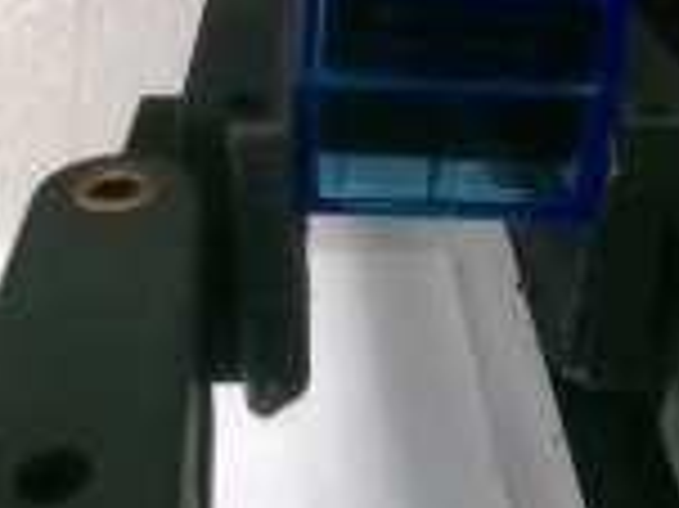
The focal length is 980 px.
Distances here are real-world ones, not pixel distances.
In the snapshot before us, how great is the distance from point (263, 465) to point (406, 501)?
31 mm

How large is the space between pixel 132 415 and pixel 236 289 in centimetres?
3.2

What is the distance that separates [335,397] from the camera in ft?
0.72

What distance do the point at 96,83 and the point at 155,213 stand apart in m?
0.19

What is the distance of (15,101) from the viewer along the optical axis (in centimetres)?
24.4

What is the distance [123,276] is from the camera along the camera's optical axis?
0.231ft

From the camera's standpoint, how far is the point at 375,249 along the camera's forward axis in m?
0.24

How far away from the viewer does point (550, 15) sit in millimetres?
85

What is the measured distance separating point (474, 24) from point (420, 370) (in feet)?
0.49

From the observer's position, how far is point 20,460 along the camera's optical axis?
56 mm

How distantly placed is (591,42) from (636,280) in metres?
0.02

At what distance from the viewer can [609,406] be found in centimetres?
24.2

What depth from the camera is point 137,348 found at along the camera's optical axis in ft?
0.21

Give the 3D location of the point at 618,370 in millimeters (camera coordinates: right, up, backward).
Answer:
(27, -11, -98)

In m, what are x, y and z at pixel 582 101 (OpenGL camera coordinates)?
(0.022, 0.014, -0.087)

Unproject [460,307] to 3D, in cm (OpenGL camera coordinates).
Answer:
(2.9, -1.2, -23.8)

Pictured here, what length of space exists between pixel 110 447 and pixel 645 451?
203 mm

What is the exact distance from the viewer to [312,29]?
0.09 meters
